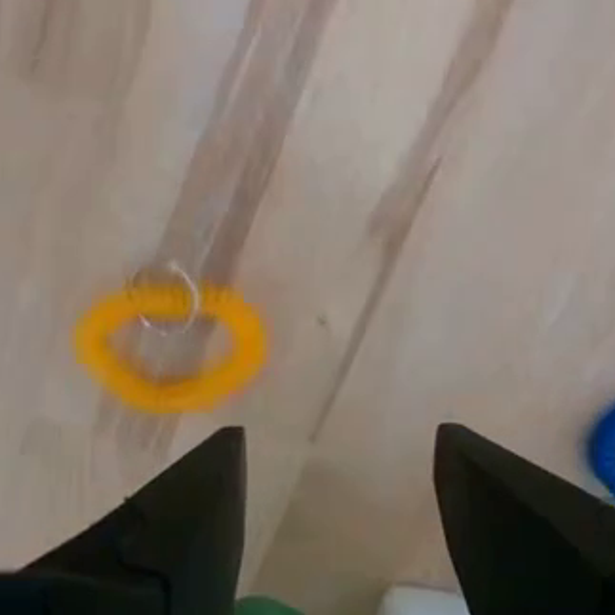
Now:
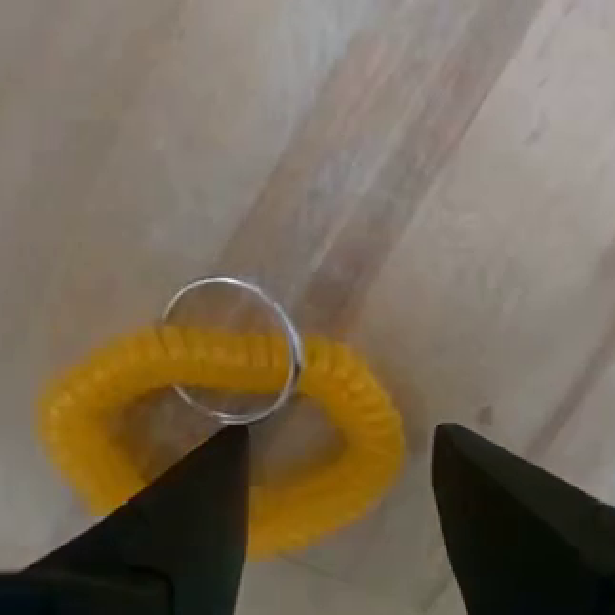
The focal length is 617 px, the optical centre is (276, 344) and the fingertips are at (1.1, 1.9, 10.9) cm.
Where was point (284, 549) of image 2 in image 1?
[203, 406]
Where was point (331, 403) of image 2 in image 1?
[228, 321]
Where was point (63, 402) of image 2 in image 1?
[84, 335]
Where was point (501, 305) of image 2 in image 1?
[315, 258]
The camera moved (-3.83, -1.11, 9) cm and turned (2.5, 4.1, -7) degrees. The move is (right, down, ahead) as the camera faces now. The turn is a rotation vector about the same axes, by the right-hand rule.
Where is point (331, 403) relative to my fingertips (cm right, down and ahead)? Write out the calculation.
Match in image 1: (228, 321)
Lens distortion: small
Corrected for the turn = (228, 321) rotated by (-2.5, -4.1, 7) degrees = (185, 339)
Disparity in x = 185 − 331 = -146 px
Pixels from centre = 185 − 276 = -91 px
Depth = (focal length × move right − pixels from centre × move ahead) ÷ disparity = (617 × (-3.83) − (-91) × 9) ÷ (-146) = (-2363.11 − (-819)) ÷ (-146) = -1544.11 ÷ (-146) = 10.6 cm
Right of the camera = (x − centre x) × depth ÷ focal length = (331 − 276) × 10.6 ÷ 617 = 0.9 cm
Down from the camera = (y − centre y) × depth ÷ focal length = (403 − 344) × 10.6 ÷ 617 = 1.0 cm
From the fingertips = (right, down, depth) − fingertips = (0.9, 1.0, 10.6) − (1.1, 1.9, 10.9) = (-0.2, -0.9, -0.3) cm
If I closed now, would that point be between the fingertips? yes
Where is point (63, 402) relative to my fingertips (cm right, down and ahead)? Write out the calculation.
Match in image 1: (84, 335)
Lens distortion: small
Corrected for the turn = (84, 335) rotated by (-2.5, -4.1, 7) degrees = (36, 335)
Disparity in y = 335 − 402 = -67 px
Pixels from centre = 335 − 344 = -9 px
Depth = (focal length × move down − pixels from centre × move ahead) ÷ disparity = (617 × (-1.11) − (-9) × 9) ÷ (-67) = (-684.87 − (-81)) ÷ (-67) = -603.87 ÷ (-67) = 9.0 cm
Right of the camera = (x − centre x) × depth ÷ focal length = (63 − 276) × 9.0 ÷ 617 = -3.1 cm
Down from the camera = (y − centre y) × depth ÷ focal length = (402 − 344) × 9.0 ÷ 617 = 0.8 cm
From the fingertips = (right, down, depth) − fingertips = (-3.1, 0.8, 9.0) − (1.1, 1.9, 10.9) = (-4.2, -1.1, -1.9) cm
If I closed now, would that point be between the fingertips? maybe
